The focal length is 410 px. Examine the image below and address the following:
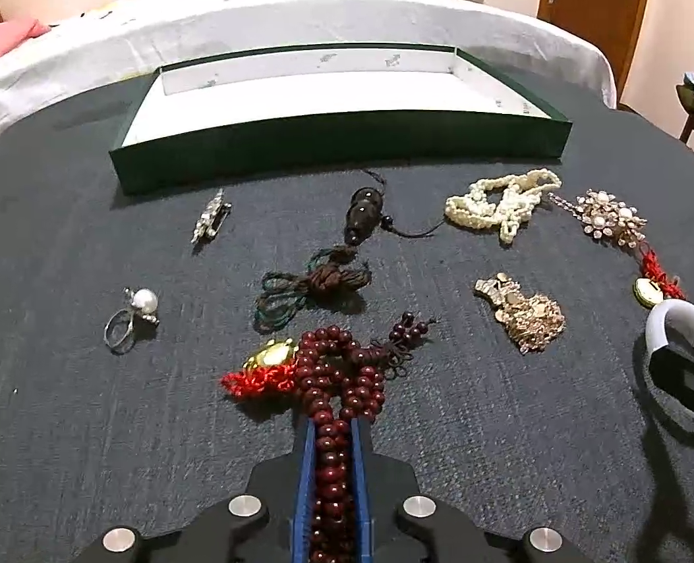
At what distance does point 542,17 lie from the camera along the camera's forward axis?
1.697m

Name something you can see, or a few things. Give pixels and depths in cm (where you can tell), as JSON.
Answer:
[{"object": "green tray", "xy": [334, 141], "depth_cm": 24.2}, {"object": "pearl ring", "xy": [133, 315]}, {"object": "dark cloth table", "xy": [4, 430], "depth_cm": 11.6}, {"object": "dark red bead necklace", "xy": [337, 391]}, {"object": "bed", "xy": [268, 29], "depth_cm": 51.0}, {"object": "pearl strand", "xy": [502, 207]}]

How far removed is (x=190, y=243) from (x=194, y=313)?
1.92 inches

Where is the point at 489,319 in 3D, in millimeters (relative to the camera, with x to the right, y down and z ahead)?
(62, 15, 169)

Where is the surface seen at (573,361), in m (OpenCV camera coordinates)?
(0.098, 0.032, 0.154)

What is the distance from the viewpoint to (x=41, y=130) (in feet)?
1.163

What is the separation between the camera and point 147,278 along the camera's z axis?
17.9cm

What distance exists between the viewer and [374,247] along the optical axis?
198mm

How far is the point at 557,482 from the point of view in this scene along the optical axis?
0.117 metres

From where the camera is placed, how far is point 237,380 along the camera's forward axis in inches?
5.21

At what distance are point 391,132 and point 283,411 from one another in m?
0.186

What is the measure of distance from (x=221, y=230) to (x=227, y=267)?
0.029 m

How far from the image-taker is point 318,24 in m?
0.516

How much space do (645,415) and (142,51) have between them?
700 millimetres

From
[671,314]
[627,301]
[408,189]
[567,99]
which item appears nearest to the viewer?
[671,314]

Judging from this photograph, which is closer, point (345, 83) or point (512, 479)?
point (512, 479)

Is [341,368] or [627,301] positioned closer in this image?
[341,368]

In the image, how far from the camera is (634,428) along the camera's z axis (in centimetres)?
13.0
